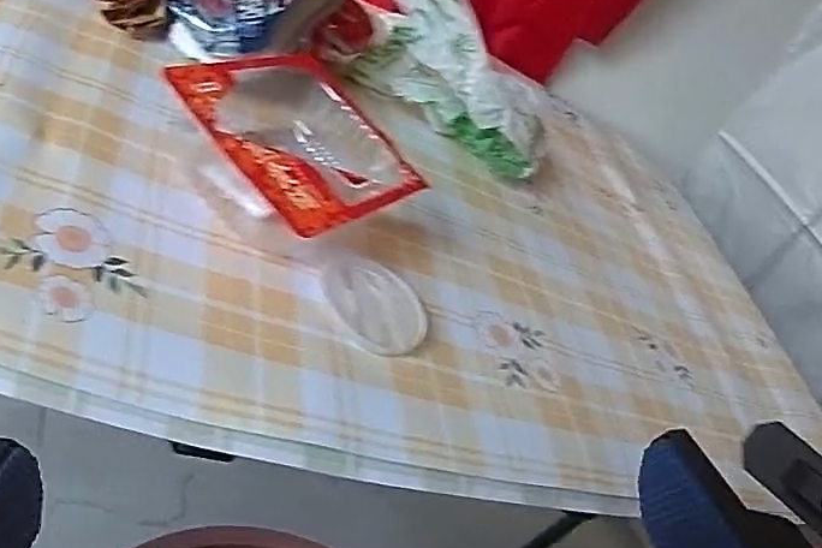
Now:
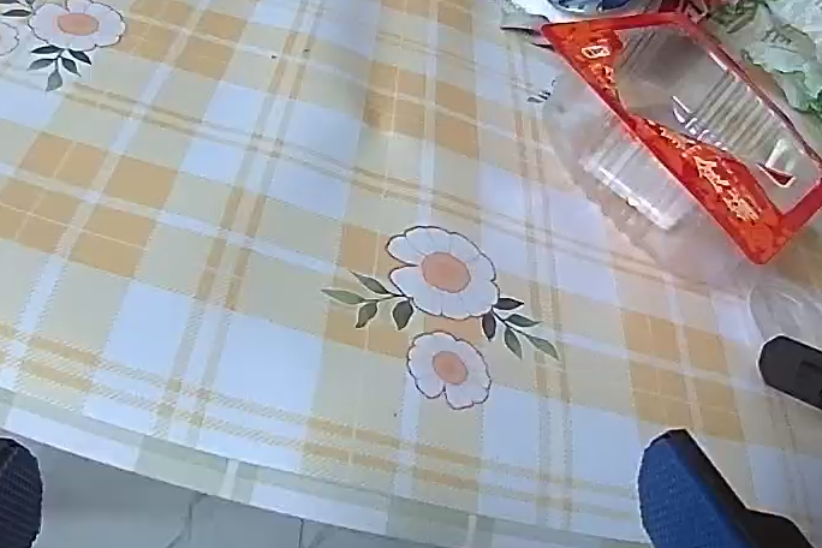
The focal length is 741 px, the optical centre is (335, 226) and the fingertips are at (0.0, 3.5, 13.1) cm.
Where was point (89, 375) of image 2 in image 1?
out of view
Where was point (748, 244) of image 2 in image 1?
[298, 223]
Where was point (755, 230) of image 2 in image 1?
[310, 214]
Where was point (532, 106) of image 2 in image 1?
[169, 127]
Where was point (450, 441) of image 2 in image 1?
[58, 341]
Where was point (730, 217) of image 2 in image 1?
[289, 205]
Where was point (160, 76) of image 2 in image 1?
out of view
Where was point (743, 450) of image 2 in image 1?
[298, 372]
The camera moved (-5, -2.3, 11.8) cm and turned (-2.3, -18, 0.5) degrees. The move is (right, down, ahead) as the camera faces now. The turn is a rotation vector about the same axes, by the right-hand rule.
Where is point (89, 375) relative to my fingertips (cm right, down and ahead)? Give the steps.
Match in image 1: out of view, so can't triangulate
Estimated depth ≈ 17.8 cm
Right of the camera ≈ -6.3 cm
Down from the camera ≈ 3.8 cm
From the fingertips = (right, down, depth) − fingertips = (-6.3, 3.8, 17.8) − (0.0, 3.5, 13.1) = (-6.3, 0.3, 4.7) cm
If I closed now, would that point be between the fingertips? no
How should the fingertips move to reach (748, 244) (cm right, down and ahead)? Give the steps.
Match in image 1: (298, 223)
Lens distortion: too large to triangulate
Estimated depth ≈ 23.1 cm
Right of the camera ≈ 14.4 cm
Down from the camera ≈ 0.6 cm
From the fingertips = (right, down, depth) − fingertips = (14.4, 0.6, 23.1) − (0.0, 3.5, 13.1) = (14.4, -2.9, 10.0) cm
If I closed now, would that point be between the fingertips? no
